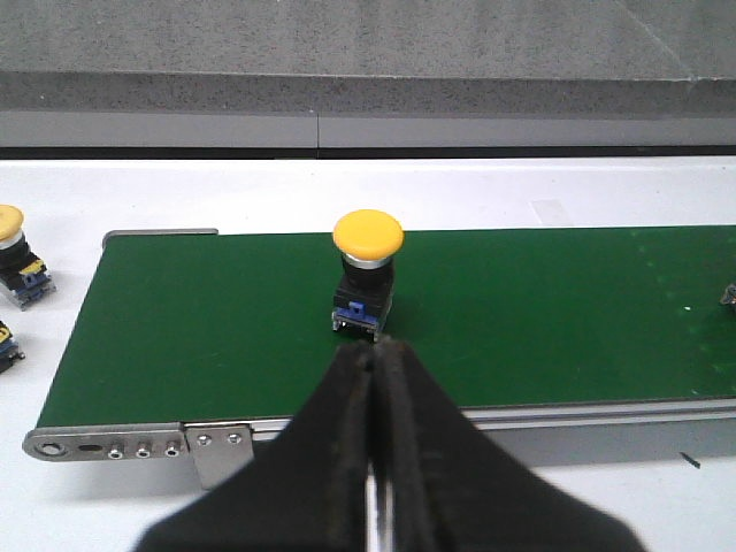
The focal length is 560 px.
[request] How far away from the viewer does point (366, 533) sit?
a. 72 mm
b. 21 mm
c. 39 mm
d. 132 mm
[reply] a.
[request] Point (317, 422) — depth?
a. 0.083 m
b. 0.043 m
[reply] a.
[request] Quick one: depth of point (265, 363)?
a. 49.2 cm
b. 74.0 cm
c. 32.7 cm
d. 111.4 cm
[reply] c.
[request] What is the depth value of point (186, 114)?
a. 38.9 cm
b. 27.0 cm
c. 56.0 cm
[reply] c.
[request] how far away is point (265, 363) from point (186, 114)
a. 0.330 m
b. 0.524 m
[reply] a.
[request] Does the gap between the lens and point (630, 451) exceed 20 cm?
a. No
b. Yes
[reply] b.
